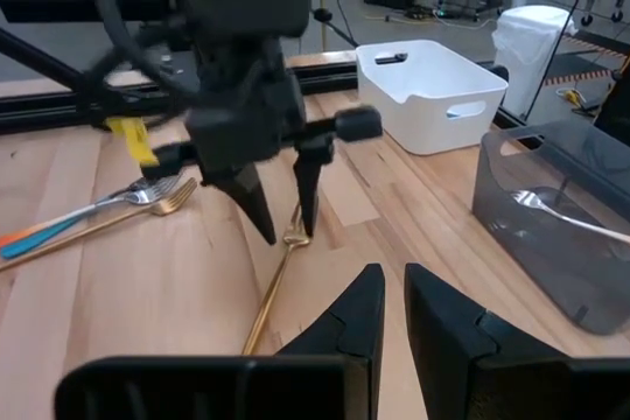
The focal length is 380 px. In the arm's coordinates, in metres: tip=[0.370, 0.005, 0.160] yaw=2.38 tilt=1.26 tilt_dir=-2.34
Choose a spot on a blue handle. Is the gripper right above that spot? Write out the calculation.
Blue handle: at (21, 246)
Where the gripper would land: below the picture
Offset right in the picture ≈ -0.307 m
Offset up in the picture ≈ 0.164 m
Picture right, in the arm's axes = (cos(yaw), sin(yaw)) = (cos(2.38), sin(2.38)) = (-0.724, 0.690)
Picture up, in the arm's axes = (-sin(yaw), cos(yaw)) = (-0.690, -0.724)
Move = offset right × picture right + offset up × picture up = -0.307 × (-0.724, 0.690) + 0.164 × (-0.690, -0.724) = (0.109, -0.331) m
Target = tip + move = (0.370, 0.005) + (0.109, -0.331) = (0.479, -0.326) m
Distance to move = √(0.109² + (-0.331)²) = 0.348 m
Lined up (within 0.02 m)? 0.348 ≥ 0.02, so no
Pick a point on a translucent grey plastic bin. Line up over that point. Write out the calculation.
Translucent grey plastic bin: at (613, 285)
Where the gripper would land: below the picture
Offset right in the picture ≈ 0.172 m
Offset up in the picture ≈ 0.105 m
Picture right, in the arm's axes = (cos(yaw), sin(yaw)) = (cos(2.38), sin(2.38)) = (-0.724, 0.690)
Picture up, in the arm's axes = (-sin(yaw), cos(yaw)) = (-0.690, -0.724)
Move = offset right × picture right + offset up × picture up = 0.172 × (-0.724, 0.690) + 0.105 × (-0.690, -0.724) = (-0.197, 0.043) m
Target = tip + move = (0.370, 0.005) + (-0.197, 0.043) = (0.173, 0.048) m
Distance to move = √((-0.197)² + 0.043²) = 0.202 m
Lined up to begin with (within 0.02 m)? 0.202 ≥ 0.02, so no
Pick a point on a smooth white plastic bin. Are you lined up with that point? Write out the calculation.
Smooth white plastic bin: at (439, 117)
Where the gripper would land: below the picture
Offset right in the picture ≈ 0.083 m
Offset up in the picture ≈ 0.348 m
Picture right, in the arm's axes = (cos(yaw), sin(yaw)) = (cos(2.38), sin(2.38)) = (-0.724, 0.690)
Picture up, in the arm's axes = (-sin(yaw), cos(yaw)) = (-0.690, -0.724)
Move = offset right × picture right + offset up × picture up = 0.083 × (-0.724, 0.690) + 0.348 × (-0.690, -0.724) = (-0.300, -0.195) m
Target = tip + move = (0.370, 0.005) + (-0.300, -0.195) = (0.070, -0.190) m
Distance to move = √((-0.300)² + (-0.195)²) = 0.358 m
Lined up (within 0.02 m)? 0.358 ≥ 0.02, so no
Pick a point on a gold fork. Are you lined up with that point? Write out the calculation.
Gold fork: at (169, 204)
Where the gripper would land: below the picture
Offset right in the picture ≈ -0.200 m
Offset up in the picture ≈ 0.226 m
Picture right, in the arm's axes = (cos(yaw), sin(yaw)) = (cos(2.38), sin(2.38)) = (-0.724, 0.690)
Picture up, in the arm's axes = (-sin(yaw), cos(yaw)) = (-0.690, -0.724)
Move = offset right × picture right + offset up × picture up = -0.200 × (-0.724, 0.690) + 0.226 × (-0.690, -0.724) = (-0.011, -0.302) m
Target = tip + move = (0.370, 0.005) + (-0.011, -0.302) = (0.359, -0.297) m
Distance to move = √((-0.011)² + (-0.302)²) = 0.302 m
Lined up (within 0.02 m)? 0.302 ≥ 0.02, so no
